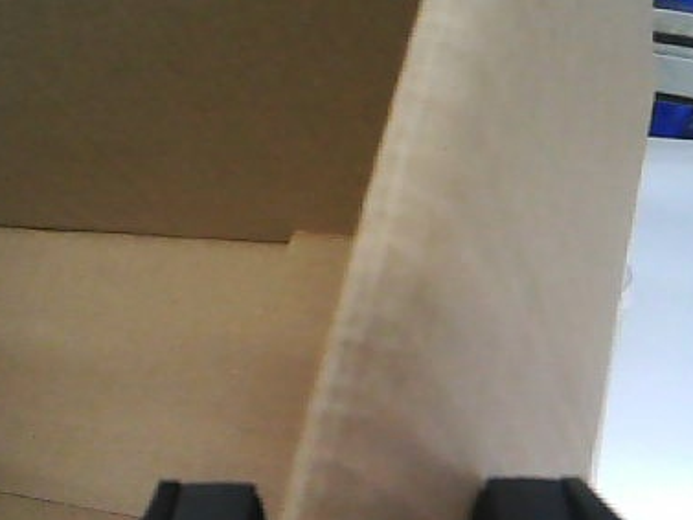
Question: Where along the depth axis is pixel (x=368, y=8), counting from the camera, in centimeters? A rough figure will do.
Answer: Around 23 cm.

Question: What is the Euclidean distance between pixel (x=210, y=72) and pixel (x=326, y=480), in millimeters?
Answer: 214 mm

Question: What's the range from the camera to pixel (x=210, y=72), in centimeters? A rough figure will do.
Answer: That's 28 cm.

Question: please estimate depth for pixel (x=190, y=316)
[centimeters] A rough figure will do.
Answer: About 38 cm.

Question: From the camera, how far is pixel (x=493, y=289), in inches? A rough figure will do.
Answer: It's 5 in away.

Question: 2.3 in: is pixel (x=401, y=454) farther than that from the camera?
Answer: Yes

